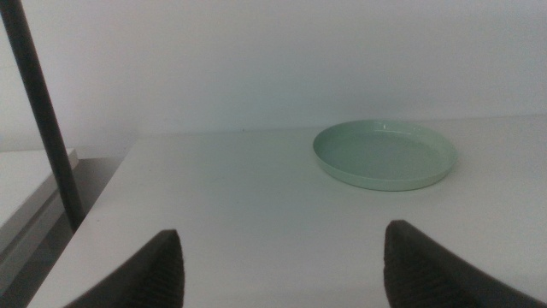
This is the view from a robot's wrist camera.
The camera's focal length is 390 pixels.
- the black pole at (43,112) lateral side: left
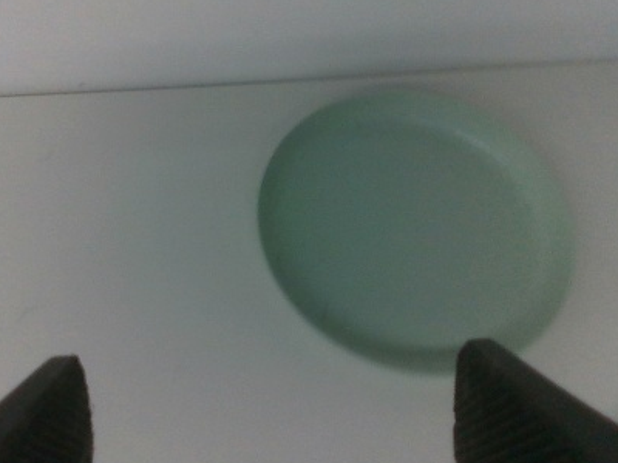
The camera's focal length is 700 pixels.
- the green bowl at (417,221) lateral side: right
